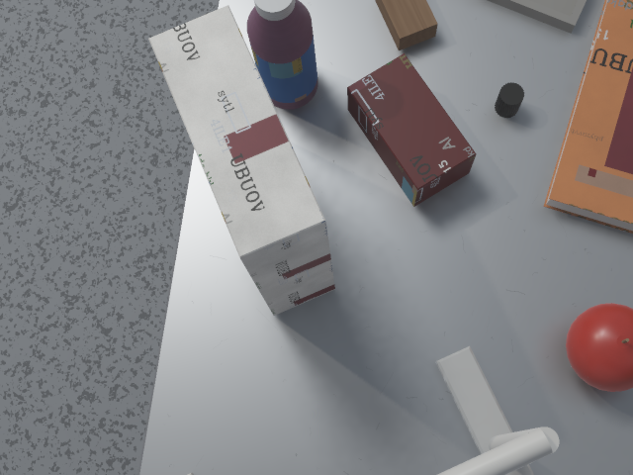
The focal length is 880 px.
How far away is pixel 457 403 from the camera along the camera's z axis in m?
0.710

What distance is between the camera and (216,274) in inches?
29.75

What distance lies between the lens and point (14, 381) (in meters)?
1.362

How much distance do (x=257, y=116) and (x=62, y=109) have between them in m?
1.009

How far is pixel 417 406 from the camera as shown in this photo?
0.721 m

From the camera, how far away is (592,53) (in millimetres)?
764

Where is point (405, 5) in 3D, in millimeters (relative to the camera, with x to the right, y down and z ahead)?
(78, -206, 783)

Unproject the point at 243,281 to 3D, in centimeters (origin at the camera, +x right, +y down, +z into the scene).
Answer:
(-6.2, 3.8, 75.3)

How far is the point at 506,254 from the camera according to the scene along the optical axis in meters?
0.748

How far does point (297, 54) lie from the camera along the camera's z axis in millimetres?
693

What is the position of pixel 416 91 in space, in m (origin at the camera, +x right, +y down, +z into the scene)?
(0.083, -0.121, 0.734)

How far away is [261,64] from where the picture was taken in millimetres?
714

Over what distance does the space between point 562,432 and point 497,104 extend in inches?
11.06

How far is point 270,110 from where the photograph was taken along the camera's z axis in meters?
0.554

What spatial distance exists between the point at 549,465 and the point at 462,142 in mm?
267

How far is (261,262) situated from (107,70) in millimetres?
1022

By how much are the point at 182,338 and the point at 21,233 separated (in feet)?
2.552

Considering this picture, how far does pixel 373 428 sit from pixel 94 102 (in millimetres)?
945
